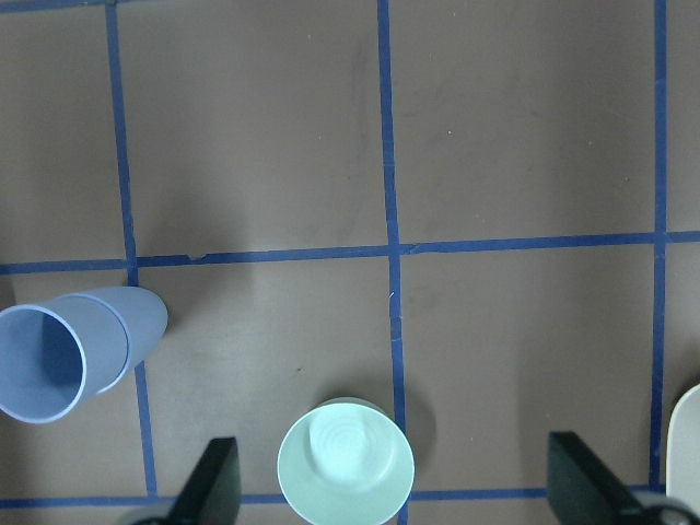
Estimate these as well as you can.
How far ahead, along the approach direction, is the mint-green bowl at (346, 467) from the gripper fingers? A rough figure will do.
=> Roughly 12 in.
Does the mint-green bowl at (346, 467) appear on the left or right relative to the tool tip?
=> Left, no doubt.
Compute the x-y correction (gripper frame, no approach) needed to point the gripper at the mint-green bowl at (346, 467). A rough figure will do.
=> Move 1 in left and 7 in down.
